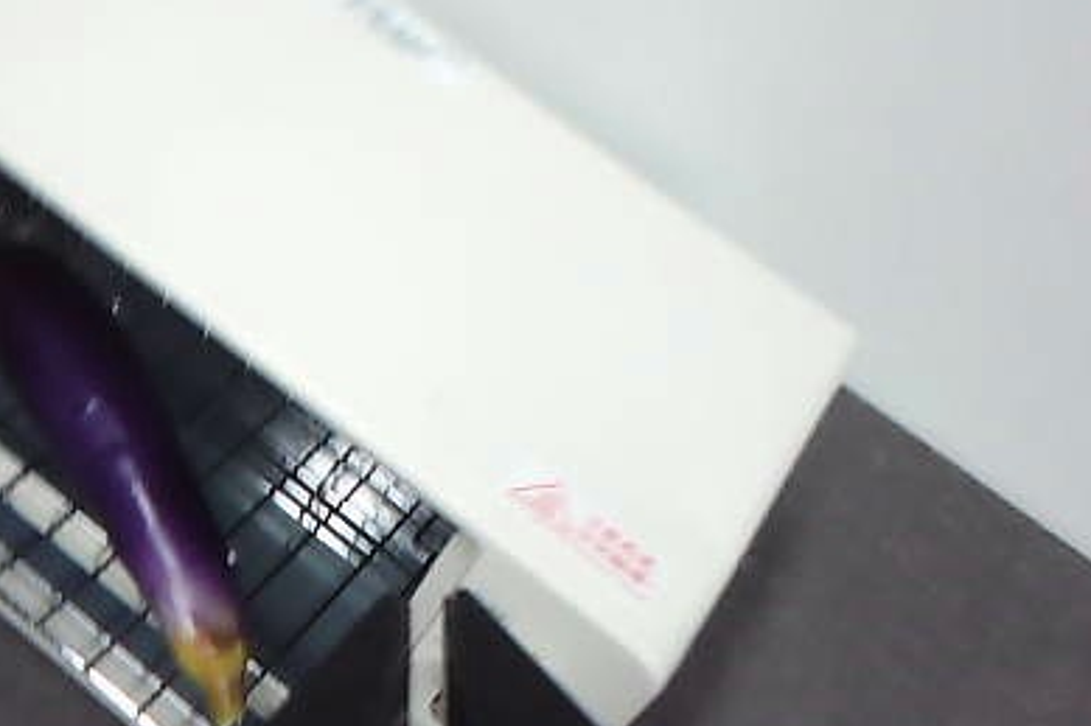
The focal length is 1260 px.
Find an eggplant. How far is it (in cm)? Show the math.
Location: (107, 430)
Opposite edges: (85, 504), (178, 452)
Apparent span = √((178 − 85)² + (504 − 452)²) = 107 px
Physical span ≈ 3.9 cm
Depth = focal length × physical span ÷ apparent span = 1260 × 3.9 ÷ 107 = 45.9 cm
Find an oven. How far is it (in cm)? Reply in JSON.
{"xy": [343, 194], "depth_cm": 43.9}
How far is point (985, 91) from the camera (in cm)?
69.9
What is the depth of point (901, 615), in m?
0.701
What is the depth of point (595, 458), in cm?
39.6
